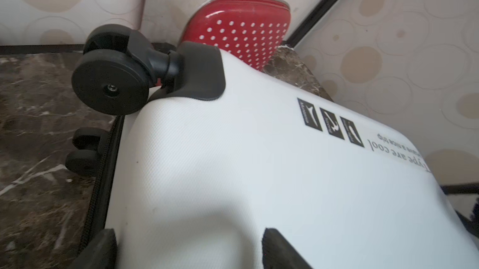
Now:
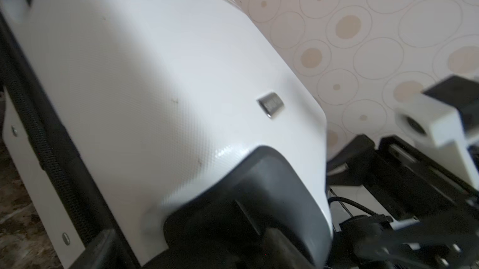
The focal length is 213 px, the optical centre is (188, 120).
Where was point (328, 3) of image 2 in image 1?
out of view
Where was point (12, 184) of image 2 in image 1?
hidden
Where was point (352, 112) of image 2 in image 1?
out of view
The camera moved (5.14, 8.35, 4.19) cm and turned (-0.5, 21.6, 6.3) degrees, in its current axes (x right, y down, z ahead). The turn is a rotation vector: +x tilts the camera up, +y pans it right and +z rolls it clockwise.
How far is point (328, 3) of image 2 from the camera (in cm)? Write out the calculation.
In image 1: out of view, so can't triangulate
Depth ≈ 60.9 cm
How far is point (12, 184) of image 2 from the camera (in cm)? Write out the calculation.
In image 1: hidden, so can't triangulate
Depth ≈ 22.6 cm
